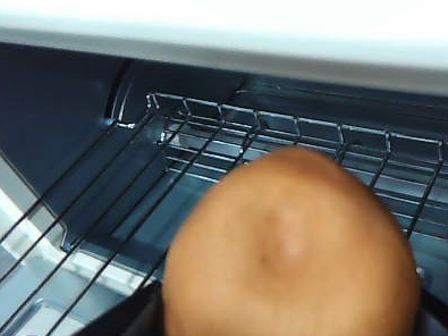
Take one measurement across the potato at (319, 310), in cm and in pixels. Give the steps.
Actual span ~ 5.4 cm
Edge pixels: (163, 302), (416, 316)
Apparent span = sqrt((416 - 163)**2 + (316 - 302)**2) = 253 px
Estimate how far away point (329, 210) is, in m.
0.102
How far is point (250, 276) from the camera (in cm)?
9.8
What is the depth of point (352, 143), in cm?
28.4
